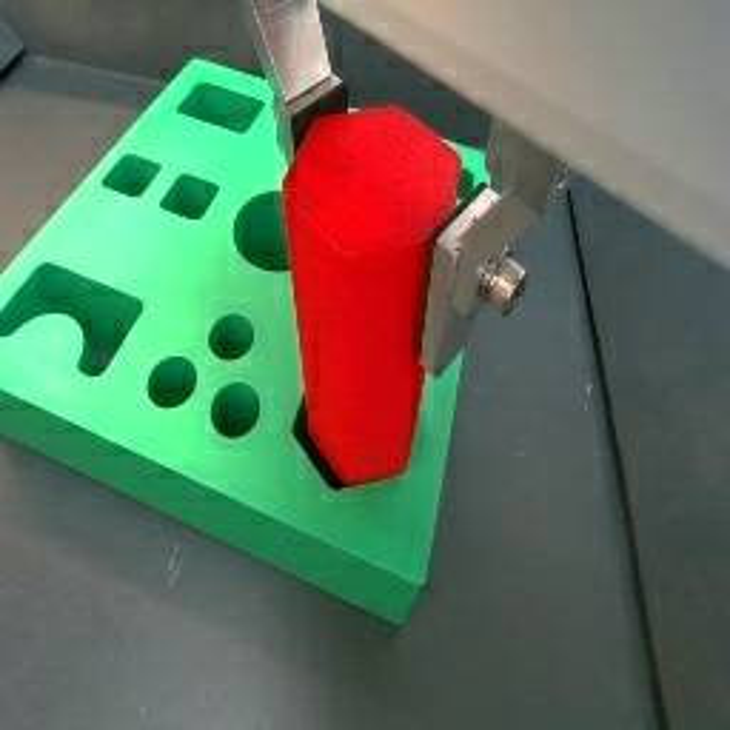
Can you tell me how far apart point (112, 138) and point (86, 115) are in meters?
0.04

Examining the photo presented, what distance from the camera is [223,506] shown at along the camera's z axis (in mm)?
189

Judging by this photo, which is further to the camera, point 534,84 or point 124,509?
point 124,509

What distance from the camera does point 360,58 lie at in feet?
1.24

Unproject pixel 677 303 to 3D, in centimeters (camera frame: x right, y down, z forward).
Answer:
(19.3, -2.8, 26.6)

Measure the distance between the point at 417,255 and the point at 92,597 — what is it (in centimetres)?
19.3

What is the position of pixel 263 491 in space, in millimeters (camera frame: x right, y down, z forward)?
(-38, 39, 182)

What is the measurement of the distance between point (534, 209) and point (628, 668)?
19.6 centimetres

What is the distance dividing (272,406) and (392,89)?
278 mm

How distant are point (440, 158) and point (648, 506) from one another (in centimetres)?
19.4

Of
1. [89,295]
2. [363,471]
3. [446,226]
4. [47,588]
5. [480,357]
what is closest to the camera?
[446,226]

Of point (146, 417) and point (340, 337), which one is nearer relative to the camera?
point (340, 337)

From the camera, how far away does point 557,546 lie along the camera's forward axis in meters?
0.23

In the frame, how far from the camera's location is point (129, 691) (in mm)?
189

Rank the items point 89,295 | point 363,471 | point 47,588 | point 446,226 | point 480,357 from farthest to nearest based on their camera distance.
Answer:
point 480,357
point 89,295
point 47,588
point 363,471
point 446,226

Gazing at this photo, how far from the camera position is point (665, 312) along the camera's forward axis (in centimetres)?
26.9

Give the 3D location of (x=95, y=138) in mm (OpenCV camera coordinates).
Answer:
(-213, -138, 359)

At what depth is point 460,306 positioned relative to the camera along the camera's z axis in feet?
0.39

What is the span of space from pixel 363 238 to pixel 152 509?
172 mm

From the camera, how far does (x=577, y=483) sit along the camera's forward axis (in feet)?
0.83

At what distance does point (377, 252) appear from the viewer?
0.12 m

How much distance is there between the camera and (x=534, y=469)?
10.06 inches

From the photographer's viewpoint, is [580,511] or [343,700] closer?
[343,700]
